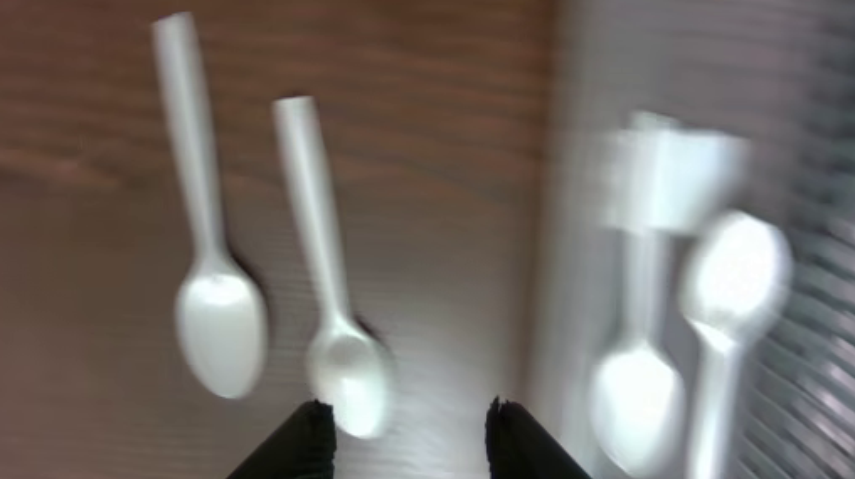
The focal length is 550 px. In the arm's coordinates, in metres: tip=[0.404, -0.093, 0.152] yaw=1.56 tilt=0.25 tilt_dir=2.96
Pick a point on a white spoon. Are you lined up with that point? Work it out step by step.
White spoon: at (219, 301)
Going straight down, the gripper lands at: (387, 236)
Gap right in the image ~ -0.080 m
Gap up in the image ~ -0.032 m
Image right, in the arm's axes = (cos(yaw), sin(yaw)) = (cos(1.56), sin(1.56)) = (0.011, 1.000)
Image up, in the arm's axes = (-sin(yaw), cos(yaw)) = (-1.000, 0.011)
Move = gap right * image right + gap up * image up = -0.080 * (0.011, 1.000) + (-0.032) * (-1.000, 0.011) = (0.031, -0.080) m
Target = tip + move = (0.404, -0.093) + (0.031, -0.080) = (0.435, -0.173) m
Length of the move = sqrt(0.031**2 + (-0.080)**2) = 0.086 m
Lined up (within 0.02 m)? 0.086 >= 0.02, so no
